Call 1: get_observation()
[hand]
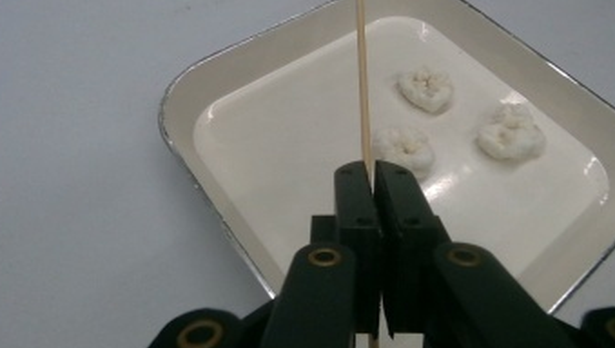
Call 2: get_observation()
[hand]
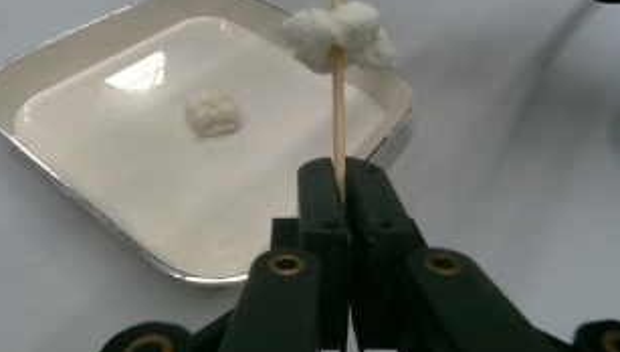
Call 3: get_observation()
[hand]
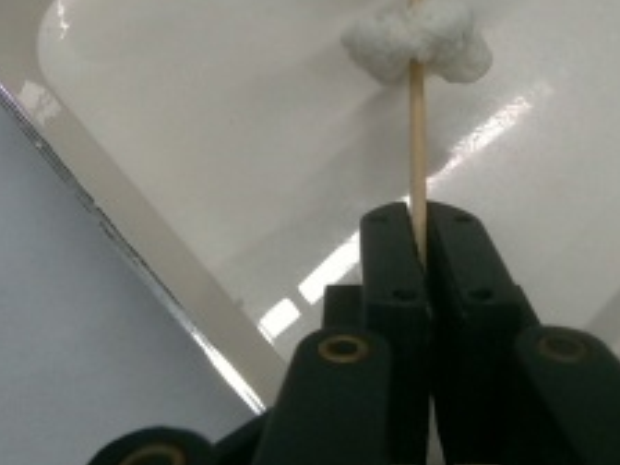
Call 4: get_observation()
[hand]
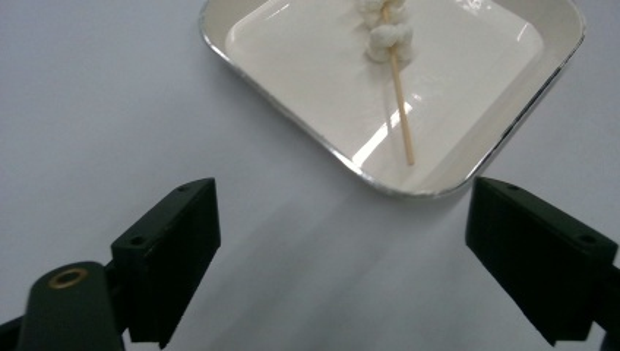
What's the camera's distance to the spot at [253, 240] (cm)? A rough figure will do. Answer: 13 centimeters
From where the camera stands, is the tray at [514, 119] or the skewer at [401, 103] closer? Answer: the tray
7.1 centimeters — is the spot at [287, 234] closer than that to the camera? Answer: no
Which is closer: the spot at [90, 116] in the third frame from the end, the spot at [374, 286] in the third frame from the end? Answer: the spot at [374, 286] in the third frame from the end
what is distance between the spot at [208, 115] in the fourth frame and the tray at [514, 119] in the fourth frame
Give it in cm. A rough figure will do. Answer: 14 centimeters
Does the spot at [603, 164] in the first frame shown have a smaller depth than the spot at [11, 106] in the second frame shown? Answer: yes
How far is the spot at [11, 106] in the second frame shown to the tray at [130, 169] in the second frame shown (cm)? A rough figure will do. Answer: 6 centimeters
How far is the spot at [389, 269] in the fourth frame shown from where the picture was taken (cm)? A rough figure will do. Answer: 13 centimeters
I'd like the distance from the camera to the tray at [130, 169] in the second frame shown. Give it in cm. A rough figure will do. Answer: 18 centimeters
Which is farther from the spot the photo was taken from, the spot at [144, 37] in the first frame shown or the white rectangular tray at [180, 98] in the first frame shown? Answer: the spot at [144, 37] in the first frame shown
